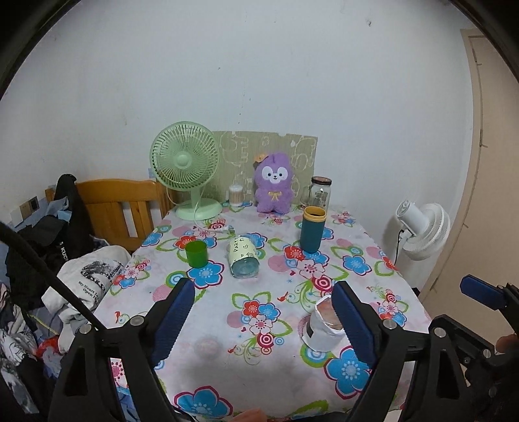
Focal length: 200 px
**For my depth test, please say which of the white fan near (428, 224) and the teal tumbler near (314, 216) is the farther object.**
The white fan.

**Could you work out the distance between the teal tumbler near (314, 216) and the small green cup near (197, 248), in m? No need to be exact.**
0.29 m.

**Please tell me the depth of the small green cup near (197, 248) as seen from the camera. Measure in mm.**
451 mm.

